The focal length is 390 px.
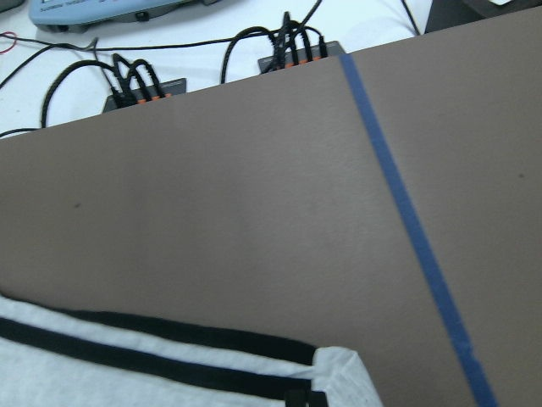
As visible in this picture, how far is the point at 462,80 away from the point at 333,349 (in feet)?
0.704

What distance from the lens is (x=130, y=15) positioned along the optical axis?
50.8 centimetres

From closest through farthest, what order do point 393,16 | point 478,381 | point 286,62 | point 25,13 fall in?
point 478,381, point 286,62, point 393,16, point 25,13

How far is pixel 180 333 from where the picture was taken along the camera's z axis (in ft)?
0.744

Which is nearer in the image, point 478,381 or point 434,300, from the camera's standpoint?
point 478,381

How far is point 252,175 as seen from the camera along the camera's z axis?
0.272 meters

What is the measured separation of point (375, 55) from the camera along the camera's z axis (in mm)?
308

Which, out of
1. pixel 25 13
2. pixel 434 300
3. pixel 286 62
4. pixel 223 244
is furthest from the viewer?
pixel 25 13

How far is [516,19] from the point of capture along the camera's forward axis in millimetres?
308

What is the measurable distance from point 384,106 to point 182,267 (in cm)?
18.2

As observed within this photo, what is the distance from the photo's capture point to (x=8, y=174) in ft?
0.979

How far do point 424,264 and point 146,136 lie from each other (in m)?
0.216

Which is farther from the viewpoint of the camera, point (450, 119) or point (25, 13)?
point (25, 13)

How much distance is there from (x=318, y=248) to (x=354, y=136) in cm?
8.8

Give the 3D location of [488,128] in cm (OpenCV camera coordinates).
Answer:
(14.7, -5.0, 26.6)

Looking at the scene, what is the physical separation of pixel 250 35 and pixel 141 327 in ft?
1.031

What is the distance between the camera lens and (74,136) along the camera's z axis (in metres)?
0.308

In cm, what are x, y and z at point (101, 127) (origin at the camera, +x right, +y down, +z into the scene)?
(-13.5, -5.9, 30.9)

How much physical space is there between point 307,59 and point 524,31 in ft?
0.601

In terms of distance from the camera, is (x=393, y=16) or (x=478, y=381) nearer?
(x=478, y=381)

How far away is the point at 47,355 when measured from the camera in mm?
230

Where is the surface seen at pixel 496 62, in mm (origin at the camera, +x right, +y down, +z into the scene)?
(167, -104, 291)

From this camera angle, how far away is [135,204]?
0.273 meters
